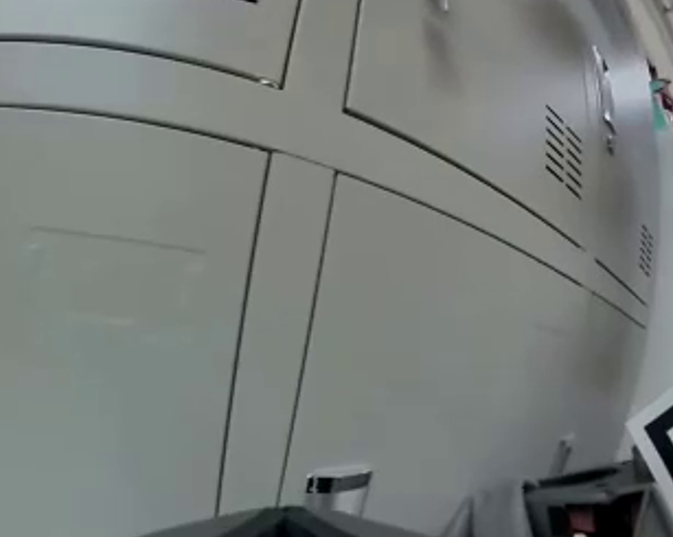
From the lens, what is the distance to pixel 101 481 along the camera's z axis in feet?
0.306

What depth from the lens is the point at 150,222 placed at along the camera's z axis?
0.113 m

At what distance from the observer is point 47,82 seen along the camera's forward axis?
0.312ft

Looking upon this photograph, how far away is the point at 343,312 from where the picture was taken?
0.499 feet

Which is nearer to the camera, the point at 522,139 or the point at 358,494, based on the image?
the point at 358,494

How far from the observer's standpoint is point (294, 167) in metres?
0.143

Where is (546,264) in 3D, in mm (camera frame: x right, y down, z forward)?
(161, -9, 244)

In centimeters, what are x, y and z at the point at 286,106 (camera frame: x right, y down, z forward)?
(-2.0, -7.1, 14.2)

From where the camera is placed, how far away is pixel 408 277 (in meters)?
0.172

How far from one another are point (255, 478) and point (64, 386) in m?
0.093

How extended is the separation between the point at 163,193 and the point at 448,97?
0.166m

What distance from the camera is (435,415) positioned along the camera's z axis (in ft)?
0.600

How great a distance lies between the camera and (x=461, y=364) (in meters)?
0.193

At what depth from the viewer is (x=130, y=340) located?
0.348 ft

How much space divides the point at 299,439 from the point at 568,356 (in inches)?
10.50

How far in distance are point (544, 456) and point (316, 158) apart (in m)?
0.329

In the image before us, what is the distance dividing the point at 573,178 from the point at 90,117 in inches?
13.33

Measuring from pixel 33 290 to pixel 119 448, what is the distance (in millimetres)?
70

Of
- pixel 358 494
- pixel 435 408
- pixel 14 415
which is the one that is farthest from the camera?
pixel 435 408

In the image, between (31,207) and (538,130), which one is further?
(538,130)

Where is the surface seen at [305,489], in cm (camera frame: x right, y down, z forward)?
(-1.3, 10.9, 13.9)

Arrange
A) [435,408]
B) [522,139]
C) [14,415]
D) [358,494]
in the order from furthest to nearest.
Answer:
[522,139] → [435,408] → [358,494] → [14,415]

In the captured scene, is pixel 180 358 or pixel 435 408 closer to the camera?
pixel 180 358
